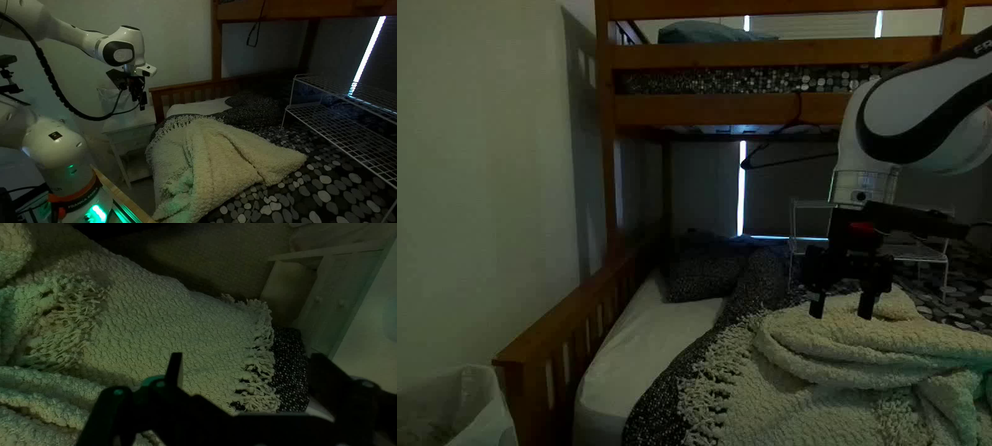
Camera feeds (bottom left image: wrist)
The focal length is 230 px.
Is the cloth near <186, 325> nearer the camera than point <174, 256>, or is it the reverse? The cloth near <186, 325>.
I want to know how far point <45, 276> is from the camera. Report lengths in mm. Approximately 466mm.
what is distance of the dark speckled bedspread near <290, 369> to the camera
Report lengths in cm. Approximately 58.4cm.
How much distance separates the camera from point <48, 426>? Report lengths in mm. Approximately 317mm.
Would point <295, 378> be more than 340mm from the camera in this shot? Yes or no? Yes.
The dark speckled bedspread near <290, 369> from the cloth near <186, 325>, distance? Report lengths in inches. Approximately 11.1in.
